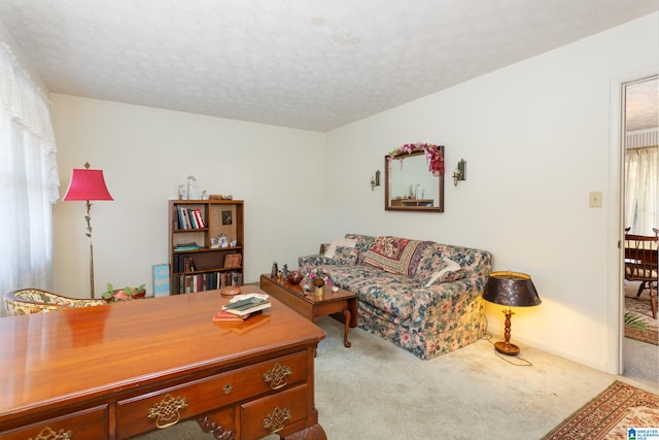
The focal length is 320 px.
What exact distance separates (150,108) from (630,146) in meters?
7.63

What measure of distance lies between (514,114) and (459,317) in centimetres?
191

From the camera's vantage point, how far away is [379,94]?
3707mm

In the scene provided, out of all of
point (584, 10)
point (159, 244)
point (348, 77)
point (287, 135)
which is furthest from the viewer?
point (287, 135)

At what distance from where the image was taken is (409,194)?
4.02 m

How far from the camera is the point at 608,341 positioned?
7.86 ft

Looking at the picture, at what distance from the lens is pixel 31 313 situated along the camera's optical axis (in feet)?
4.94

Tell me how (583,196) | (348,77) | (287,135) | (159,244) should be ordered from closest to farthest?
1. (583,196)
2. (348,77)
3. (159,244)
4. (287,135)

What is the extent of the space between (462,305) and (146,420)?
2.51 meters

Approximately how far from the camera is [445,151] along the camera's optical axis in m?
3.58

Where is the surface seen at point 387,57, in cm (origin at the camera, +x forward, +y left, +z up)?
(279, -51, 141)

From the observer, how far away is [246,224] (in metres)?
4.95

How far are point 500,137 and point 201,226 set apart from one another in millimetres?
3659

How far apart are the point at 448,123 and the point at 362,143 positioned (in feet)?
4.94

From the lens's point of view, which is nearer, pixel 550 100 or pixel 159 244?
pixel 550 100

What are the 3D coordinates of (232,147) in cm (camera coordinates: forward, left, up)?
(479, 145, 108)

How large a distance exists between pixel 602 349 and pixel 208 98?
4.49 meters

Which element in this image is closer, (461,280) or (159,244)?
(461,280)

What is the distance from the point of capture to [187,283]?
4.14 meters

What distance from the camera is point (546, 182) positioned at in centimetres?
275

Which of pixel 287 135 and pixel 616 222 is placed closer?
pixel 616 222

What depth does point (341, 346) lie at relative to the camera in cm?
280

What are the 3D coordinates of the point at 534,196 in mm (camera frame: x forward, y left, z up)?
(2822, -1806, 208)
